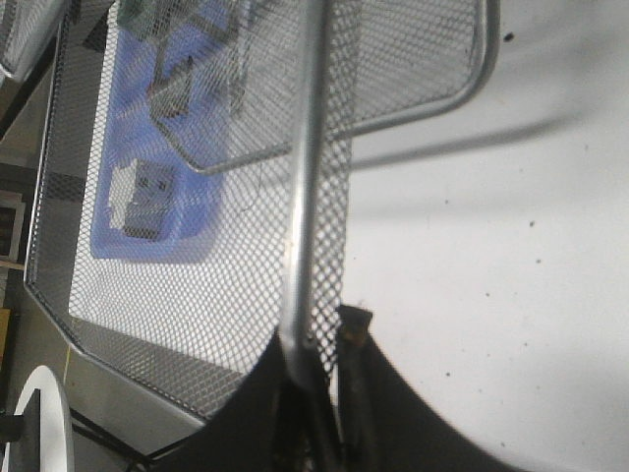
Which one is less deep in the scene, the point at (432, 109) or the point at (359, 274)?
point at (432, 109)

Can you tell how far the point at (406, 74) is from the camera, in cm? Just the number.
20.1

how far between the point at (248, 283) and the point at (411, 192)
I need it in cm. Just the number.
10.6

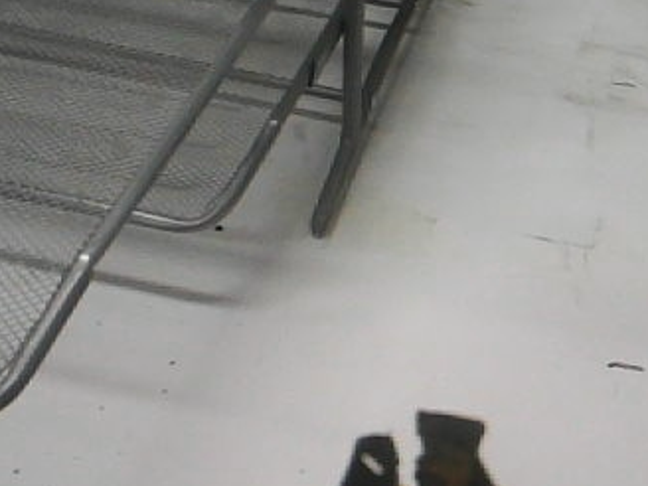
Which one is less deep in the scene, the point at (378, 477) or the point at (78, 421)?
point at (378, 477)

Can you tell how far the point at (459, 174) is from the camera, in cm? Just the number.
49.8

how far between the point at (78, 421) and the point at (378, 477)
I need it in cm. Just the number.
31.3

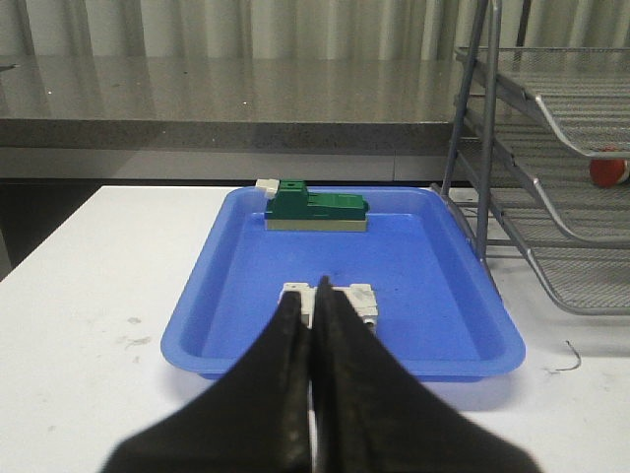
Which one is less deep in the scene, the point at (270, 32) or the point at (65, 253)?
point at (65, 253)

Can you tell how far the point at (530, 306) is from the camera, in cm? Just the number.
43.7

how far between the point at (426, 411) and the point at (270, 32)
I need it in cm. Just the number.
125.6

